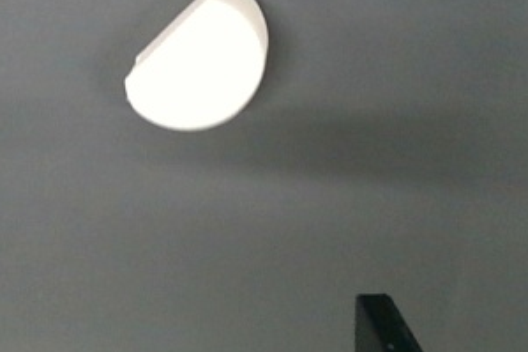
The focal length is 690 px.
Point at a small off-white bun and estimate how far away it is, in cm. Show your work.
Position in the image: (196, 59)
Edge pixels: (151, 121), (261, 11)
Size in the image = sqrt((261 - 151)^2 + (121 - 11)^2) = 156 px
Real size ≈ 6.3 cm
Distance = focal length * real size / size in the image = 690 * 6.3 / 156 = 27.9 cm
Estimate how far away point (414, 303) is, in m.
0.343
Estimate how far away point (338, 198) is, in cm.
32.4
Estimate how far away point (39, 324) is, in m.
0.384
